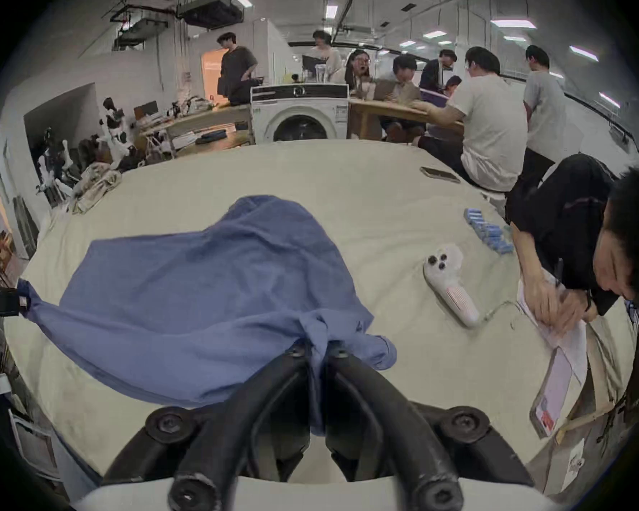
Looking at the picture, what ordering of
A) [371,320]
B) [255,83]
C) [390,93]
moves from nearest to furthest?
[371,320] < [255,83] < [390,93]

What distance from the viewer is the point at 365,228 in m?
0.373

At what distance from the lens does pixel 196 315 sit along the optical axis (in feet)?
0.778

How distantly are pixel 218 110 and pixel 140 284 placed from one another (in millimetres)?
1372

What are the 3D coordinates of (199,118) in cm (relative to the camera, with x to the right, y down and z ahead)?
(-84.4, -96.3, 105.9)

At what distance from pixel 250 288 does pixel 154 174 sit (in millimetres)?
834

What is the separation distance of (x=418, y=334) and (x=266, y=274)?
22.0cm

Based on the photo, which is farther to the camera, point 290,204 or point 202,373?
point 290,204

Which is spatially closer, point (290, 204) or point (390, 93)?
point (290, 204)

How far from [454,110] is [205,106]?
171.2cm

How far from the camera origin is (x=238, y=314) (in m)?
0.240

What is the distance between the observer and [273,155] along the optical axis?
67.9 cm

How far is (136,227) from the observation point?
37.8cm

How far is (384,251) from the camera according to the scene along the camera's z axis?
33.2 centimetres

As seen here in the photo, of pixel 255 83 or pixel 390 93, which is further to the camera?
pixel 390 93

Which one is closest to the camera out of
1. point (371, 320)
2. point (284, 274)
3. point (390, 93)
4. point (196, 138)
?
point (371, 320)

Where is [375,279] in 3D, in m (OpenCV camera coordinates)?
(0.081, 0.035, 0.292)

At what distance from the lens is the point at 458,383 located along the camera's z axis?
0.593 ft

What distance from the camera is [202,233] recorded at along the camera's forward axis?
1.127ft

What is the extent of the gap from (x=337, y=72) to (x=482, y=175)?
1452mm

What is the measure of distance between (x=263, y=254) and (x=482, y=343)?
353mm

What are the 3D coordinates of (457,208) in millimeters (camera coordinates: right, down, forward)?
(369, -124, 457)

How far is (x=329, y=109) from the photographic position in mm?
1015
